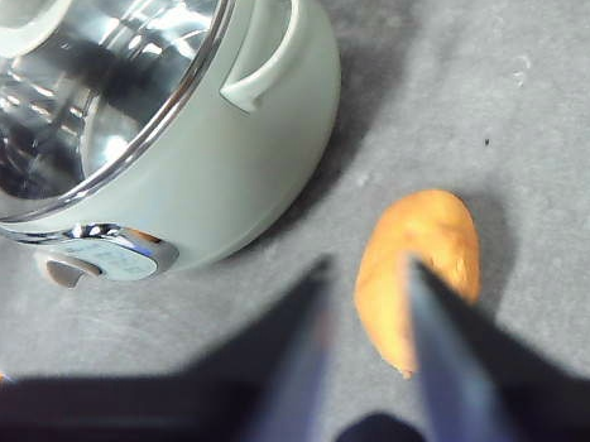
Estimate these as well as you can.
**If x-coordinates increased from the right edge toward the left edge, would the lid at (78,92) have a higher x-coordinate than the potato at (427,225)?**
yes

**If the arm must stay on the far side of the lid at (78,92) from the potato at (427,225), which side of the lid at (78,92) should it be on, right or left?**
left

